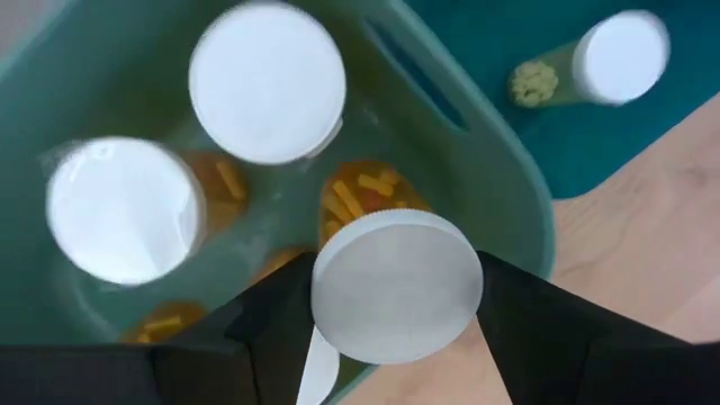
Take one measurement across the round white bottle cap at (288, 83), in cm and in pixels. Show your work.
Physical size: about 4.4 cm
Edges: (189, 83), (345, 83)
Apparent size = 345 - 189 = 156 px
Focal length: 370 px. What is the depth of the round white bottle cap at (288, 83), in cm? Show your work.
Depth = focal length * physical size / apparent size = 370 * 4.4 / 156 = 10.4 cm
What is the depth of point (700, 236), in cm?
19.1
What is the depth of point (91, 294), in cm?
17.7
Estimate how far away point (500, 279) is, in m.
0.087
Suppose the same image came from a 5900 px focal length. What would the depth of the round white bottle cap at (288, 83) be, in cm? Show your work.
Depth = focal length * physical size / apparent size = 5900 * 4.4 / 156 = 166.4 cm
